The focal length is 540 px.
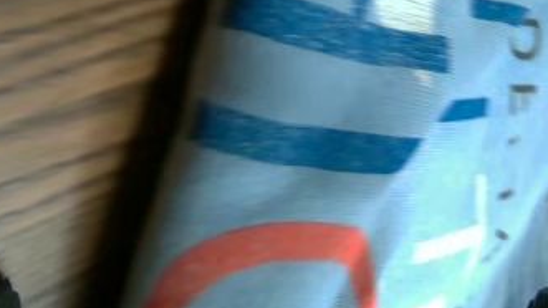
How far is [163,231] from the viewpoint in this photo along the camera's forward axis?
100 millimetres

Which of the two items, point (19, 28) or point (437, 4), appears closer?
point (19, 28)

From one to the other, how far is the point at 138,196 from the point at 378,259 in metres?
0.055

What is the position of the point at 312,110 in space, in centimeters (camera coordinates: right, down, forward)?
(0.7, -0.8, 9.8)

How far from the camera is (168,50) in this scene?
100mm

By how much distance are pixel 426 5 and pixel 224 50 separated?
4.4 centimetres

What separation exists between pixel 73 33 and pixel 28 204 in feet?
0.101

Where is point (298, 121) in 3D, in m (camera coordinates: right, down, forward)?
(0.004, -0.006, 0.097)

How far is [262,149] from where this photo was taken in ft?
0.315

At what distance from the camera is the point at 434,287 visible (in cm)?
15.0

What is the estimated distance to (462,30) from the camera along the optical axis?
119 mm

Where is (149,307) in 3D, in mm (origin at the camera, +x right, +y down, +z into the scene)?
(-23, 28, 102)

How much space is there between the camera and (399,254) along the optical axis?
130 mm

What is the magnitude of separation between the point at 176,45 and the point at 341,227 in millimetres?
49

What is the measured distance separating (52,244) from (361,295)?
6.6 cm

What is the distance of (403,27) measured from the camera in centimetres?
10.4

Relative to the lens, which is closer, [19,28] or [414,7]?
[19,28]

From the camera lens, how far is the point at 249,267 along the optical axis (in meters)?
0.104

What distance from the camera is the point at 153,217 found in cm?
10.2
